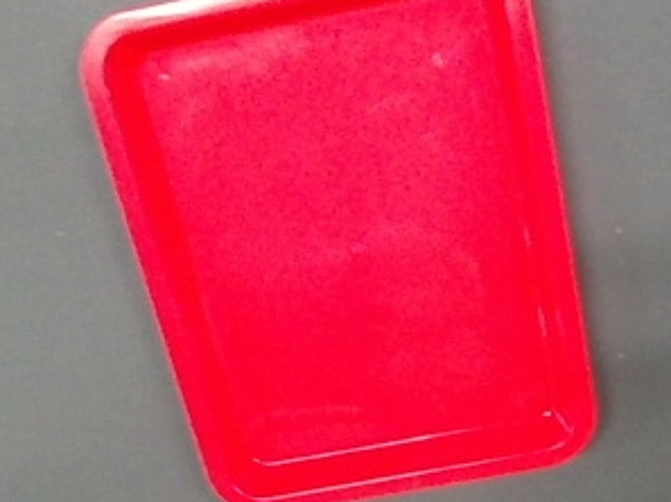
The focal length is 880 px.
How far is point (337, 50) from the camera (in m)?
0.532
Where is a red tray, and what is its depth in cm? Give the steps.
Position in the image: (328, 136)
Edges: (145, 274), (559, 191)
Size in the image = √((559 - 145)² + (274 - 191)²) = 422 px
True size ≈ 26.4 cm
Distance from the camera = focal length · true size / size in the image = 880 · 26.4 / 422 = 55.1 cm
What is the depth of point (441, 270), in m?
0.576
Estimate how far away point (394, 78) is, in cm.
53.7
